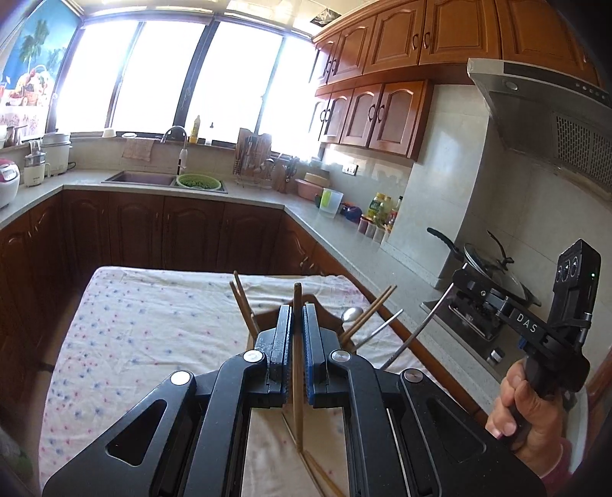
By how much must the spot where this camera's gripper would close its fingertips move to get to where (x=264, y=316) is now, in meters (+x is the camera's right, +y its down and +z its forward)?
(-0.041, 0.054, 0.181)

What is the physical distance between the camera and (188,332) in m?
0.42

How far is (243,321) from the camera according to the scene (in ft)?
1.62

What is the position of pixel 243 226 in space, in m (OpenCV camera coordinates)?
(-0.307, -0.146, 1.399)

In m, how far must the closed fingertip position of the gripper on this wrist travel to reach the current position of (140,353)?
0.36

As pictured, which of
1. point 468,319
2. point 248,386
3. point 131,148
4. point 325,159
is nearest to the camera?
point 248,386

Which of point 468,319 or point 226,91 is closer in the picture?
point 468,319

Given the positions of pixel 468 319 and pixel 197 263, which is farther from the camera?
pixel 197 263

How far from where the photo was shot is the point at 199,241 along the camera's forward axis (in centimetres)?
133.4

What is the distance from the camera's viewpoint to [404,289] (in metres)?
0.73

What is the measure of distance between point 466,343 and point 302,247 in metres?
0.87

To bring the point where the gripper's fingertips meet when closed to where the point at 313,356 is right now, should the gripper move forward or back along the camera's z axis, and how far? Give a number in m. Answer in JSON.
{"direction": "back", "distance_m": 0.052}

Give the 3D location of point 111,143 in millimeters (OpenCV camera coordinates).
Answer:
(-1383, -815, 1249)

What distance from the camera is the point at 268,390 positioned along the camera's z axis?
67 millimetres

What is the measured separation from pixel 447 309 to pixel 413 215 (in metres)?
0.46

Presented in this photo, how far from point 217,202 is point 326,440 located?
4.078 ft

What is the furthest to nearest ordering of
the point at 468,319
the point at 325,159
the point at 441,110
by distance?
the point at 325,159, the point at 441,110, the point at 468,319

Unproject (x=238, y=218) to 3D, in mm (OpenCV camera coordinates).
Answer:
(-332, -195, 1361)

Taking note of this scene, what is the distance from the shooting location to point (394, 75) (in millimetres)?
858

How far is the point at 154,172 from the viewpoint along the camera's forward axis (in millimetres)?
1470

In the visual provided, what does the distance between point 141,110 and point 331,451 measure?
2248mm

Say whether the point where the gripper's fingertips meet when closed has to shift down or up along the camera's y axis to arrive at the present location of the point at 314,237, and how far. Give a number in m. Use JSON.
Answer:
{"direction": "up", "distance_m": 0.098}

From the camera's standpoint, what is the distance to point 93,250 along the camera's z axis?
1059mm

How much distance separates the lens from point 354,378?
64 millimetres

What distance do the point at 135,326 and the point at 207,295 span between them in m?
0.20

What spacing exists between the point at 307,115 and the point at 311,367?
83.80 inches

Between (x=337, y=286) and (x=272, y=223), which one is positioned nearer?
(x=337, y=286)
